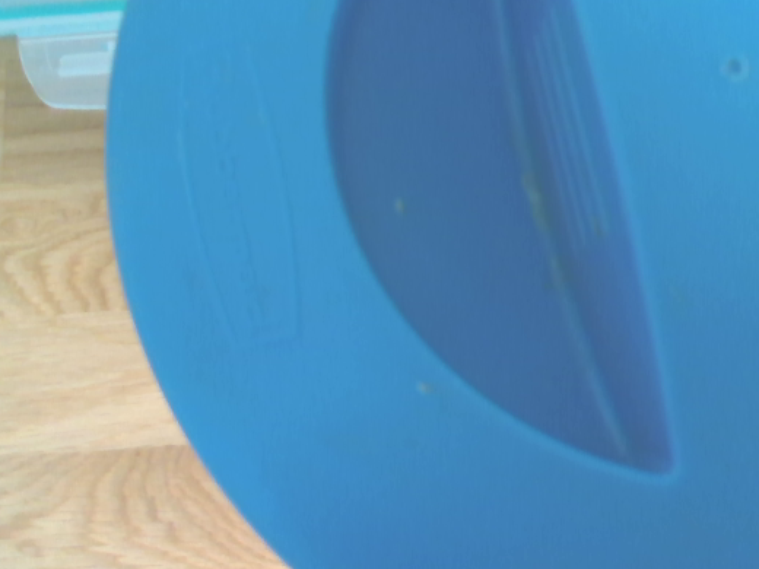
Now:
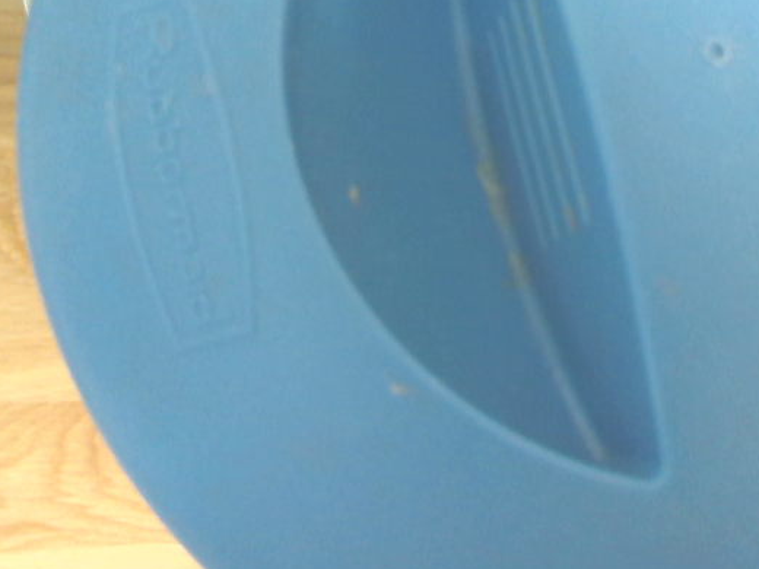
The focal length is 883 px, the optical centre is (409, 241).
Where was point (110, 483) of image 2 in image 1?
[139, 533]
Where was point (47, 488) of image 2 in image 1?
[80, 537]
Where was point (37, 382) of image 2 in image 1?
[68, 433]
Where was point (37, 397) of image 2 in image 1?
[69, 448]
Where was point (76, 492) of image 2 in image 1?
[108, 541]
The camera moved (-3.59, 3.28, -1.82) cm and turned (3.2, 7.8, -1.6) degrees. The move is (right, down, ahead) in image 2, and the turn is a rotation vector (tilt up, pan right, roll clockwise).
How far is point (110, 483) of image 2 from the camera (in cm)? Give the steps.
In image 1: (139, 533)
Lens distortion: small
With the camera's turn undone = (139, 533) rotated by (-3.2, -7.8, 1.6) degrees = (-16, 597)
Disparity in x = -16 - 110 = -126 px
Pixels from centre = -16 - 409 = -425 px
Depth = (focal length * move right - pixels from centre * move ahead) / disparity = (883 * (-3.59) - (-425) * (-1.82)) / (-126) = (-3169.97 - 773.5) / (-126) = -3943.47 / (-126) = 31.3 cm
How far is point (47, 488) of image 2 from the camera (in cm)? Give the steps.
In image 1: (80, 537)
Lens distortion: small
With the camera's turn undone = (80, 537) rotated by (-3.2, -7.8, 1.6) degrees = (-84, 603)
Disparity in x = -84 - 47 = -131 px
Pixels from centre = -84 - 409 = -493 px
Depth = (focal length * move right - pixels from centre * move ahead) / disparity = (883 * (-3.59) - (-493) * (-1.82)) / (-131) = (-3169.97 - 897.26) / (-131) = -4067.23 / (-131) = 31.0 cm
